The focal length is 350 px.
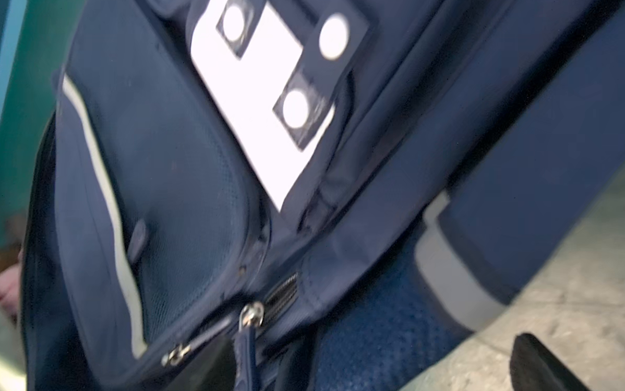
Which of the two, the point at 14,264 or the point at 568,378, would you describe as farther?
the point at 14,264

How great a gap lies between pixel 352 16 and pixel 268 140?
0.209 ft

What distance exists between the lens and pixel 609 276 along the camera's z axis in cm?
13.6

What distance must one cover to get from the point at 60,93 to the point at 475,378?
0.34 m

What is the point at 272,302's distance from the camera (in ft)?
0.55

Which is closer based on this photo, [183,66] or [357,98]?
[357,98]

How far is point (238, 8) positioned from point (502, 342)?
0.652 ft

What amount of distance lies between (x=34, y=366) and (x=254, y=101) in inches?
13.09

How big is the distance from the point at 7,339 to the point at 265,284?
403 millimetres

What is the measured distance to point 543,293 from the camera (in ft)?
0.51

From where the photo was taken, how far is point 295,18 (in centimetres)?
14.0

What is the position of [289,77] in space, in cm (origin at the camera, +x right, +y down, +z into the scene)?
(-0.9, -4.6, 14.6)

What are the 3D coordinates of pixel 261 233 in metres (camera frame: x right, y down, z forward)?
(-0.022, 0.016, 0.172)

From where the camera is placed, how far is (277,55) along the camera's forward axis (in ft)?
0.49

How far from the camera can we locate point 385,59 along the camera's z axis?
11.8 cm

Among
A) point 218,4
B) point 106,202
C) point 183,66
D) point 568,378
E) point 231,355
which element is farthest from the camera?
point 106,202

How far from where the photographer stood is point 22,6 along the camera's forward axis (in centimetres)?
54.6

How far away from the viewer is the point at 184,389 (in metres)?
0.09

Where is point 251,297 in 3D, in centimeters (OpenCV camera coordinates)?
(-2.8, 4.6, 18.1)

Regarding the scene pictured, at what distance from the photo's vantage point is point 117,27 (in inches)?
9.65

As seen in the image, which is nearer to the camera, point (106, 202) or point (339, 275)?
point (339, 275)

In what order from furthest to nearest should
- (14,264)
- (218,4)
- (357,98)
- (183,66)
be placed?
1. (14,264)
2. (183,66)
3. (218,4)
4. (357,98)

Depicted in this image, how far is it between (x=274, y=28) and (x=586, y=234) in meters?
0.16
